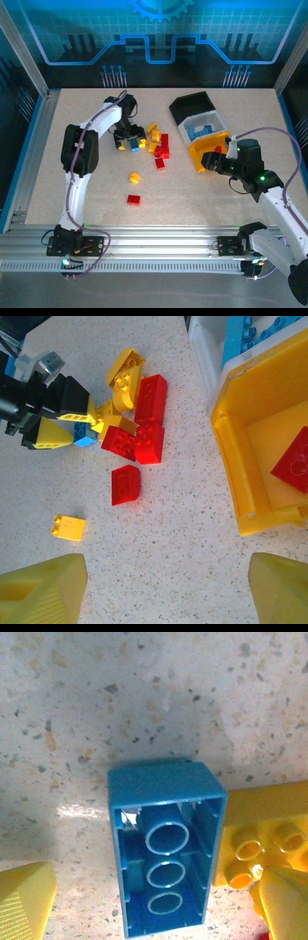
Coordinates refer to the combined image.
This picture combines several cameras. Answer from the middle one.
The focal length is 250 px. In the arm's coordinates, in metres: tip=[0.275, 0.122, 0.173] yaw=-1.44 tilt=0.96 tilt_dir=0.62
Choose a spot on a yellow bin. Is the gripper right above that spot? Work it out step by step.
Yellow bin: at (239, 444)
Spot straight below the gripper: (270, 563)
Error right in the image ≈ -0.002 m
Error up in the image ≈ 0.099 m
Image right, in the arm's axes = (cos(yaw), sin(yaw)) = (cos(-1.44), sin(-1.44)) = (0.130, -0.991)
Image up, in the arm's axes = (-sin(yaw), cos(yaw)) = (0.991, 0.130)
Move = error right × image right + error up × image up = -0.002 × (0.130, -0.991) + 0.099 × (0.991, 0.130) = (0.098, 0.015) m
New position = tip + move = (0.275, 0.122) + (0.098, 0.015) = (0.373, 0.137) m
Length of the move = √(0.098² + 0.015²) = 0.099 m
Lined up (within 0.02 m)? 0.099 ≥ 0.02, so no
